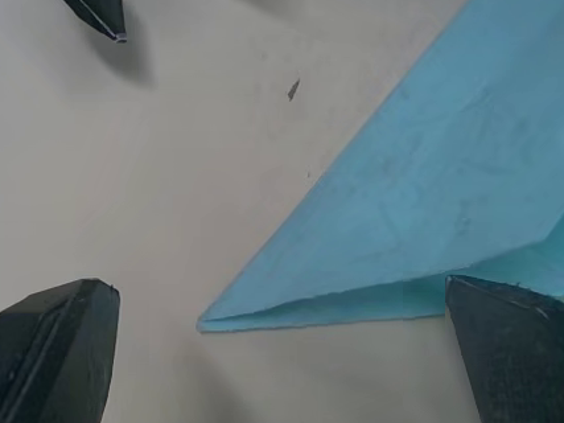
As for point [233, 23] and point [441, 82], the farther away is point [233, 23].
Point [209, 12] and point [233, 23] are 14 millimetres apart.
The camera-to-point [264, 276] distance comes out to 131 millimetres.
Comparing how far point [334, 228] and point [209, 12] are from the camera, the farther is point [209, 12].
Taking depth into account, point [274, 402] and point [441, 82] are 86 millimetres apart.
